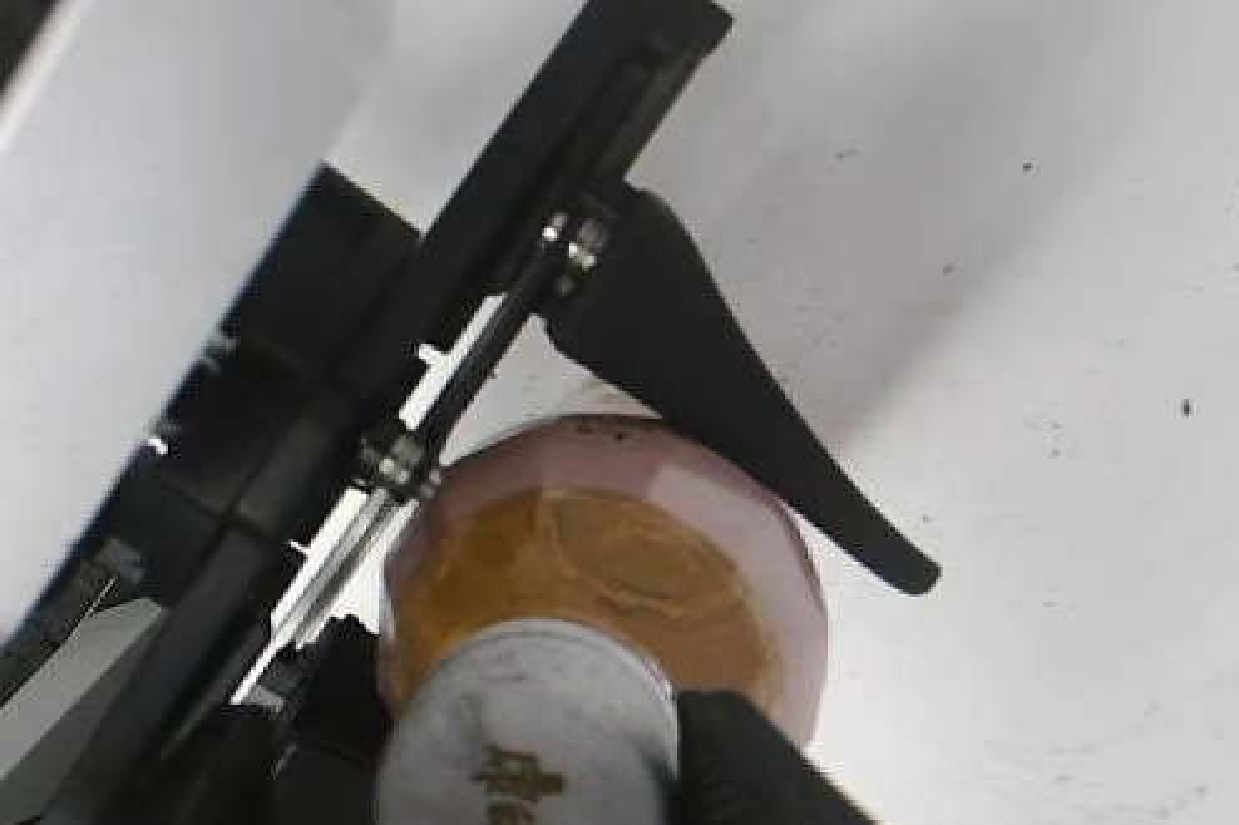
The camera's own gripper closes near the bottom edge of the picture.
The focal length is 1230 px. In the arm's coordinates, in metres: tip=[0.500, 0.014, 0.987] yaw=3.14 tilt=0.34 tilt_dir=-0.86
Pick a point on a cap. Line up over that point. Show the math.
Cap: pixel (525, 818)
Going straight down, the gripper lands at: (475, 790)
Gap right in the image ≈ 0.005 m
Gap up in the image ≈ -0.002 m
Image right, in the arm's axes = (cos(yaw), sin(yaw)) = (cos(3.14), sin(3.14)) = (-1.000, 0.002)
Image up, in the arm's axes = (-sin(yaw), cos(yaw)) = (-0.002, -1.000)
Move = gap right × image right + gap up × image up = 0.005 × (-1.000, 0.002) + (-0.002) × (-0.002, -1.000) = (-0.005, 0.002) m
Target = tip + move = (0.500, 0.014) + (-0.005, 0.002) = (0.495, 0.016) m
Length of the move = √((-0.005)² + 0.002²) = 0.005 m
Lined up before the move (within 0.02 m)? 0.005 < 0.02, so yes
